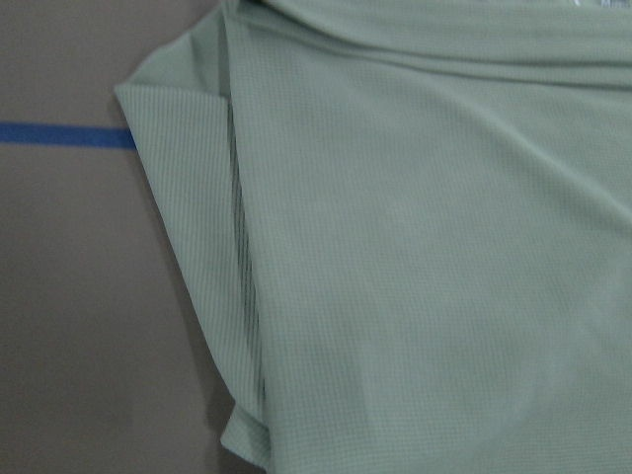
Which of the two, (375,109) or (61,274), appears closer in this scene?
(61,274)

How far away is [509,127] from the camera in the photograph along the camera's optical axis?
0.25 m

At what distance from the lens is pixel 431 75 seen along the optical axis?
0.25 meters

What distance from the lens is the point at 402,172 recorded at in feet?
0.76

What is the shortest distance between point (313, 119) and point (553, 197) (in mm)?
138

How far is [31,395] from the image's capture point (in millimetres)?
181

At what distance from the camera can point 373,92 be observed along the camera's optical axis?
0.781ft

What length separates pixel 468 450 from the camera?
211mm

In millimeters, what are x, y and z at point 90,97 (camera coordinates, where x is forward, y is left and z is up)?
(208, 102, 65)

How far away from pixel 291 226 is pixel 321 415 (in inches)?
3.26

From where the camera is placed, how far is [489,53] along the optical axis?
259 mm

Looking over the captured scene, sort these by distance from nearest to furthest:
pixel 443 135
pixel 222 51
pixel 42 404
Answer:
pixel 42 404, pixel 222 51, pixel 443 135

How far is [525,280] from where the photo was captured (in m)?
0.24

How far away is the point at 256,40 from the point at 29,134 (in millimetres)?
111

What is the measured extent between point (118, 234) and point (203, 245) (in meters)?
0.04

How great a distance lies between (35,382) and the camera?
0.18 metres

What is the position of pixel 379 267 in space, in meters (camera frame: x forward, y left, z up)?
(0.217, -0.030, -0.013)

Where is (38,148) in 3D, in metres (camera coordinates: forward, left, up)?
(0.198, 0.120, 0.039)

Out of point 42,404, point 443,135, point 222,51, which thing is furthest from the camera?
point 443,135

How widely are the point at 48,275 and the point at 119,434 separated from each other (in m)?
0.07

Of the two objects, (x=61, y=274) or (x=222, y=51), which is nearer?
(x=61, y=274)

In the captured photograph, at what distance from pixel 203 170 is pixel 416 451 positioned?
158 mm

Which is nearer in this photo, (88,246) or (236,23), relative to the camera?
(88,246)
